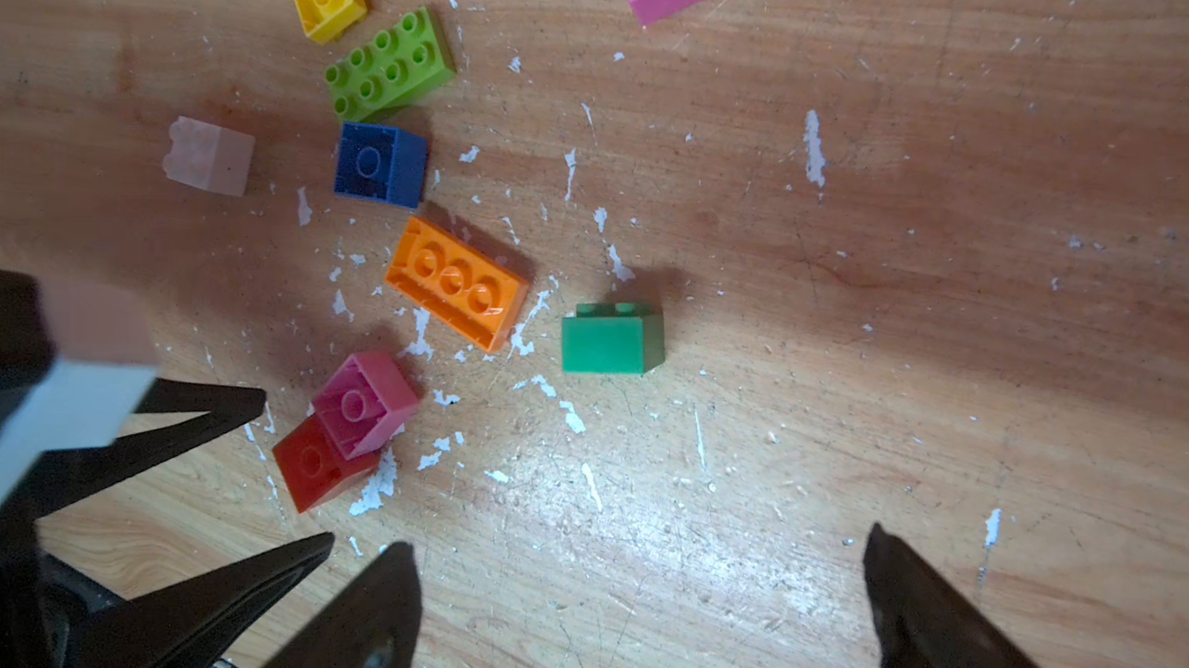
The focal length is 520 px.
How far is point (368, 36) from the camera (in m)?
0.265
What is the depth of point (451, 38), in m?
0.251
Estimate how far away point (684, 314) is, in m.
0.213
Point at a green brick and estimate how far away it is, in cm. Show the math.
Position in the image: (611, 340)
Edge pixels: (613, 304), (613, 373)
Apparent size = 373 - 304 = 69 px
Actual size ~ 2.4 cm
Distance = focal length * actual size / apparent size = 520 * 2.4 / 69 = 18.1 cm
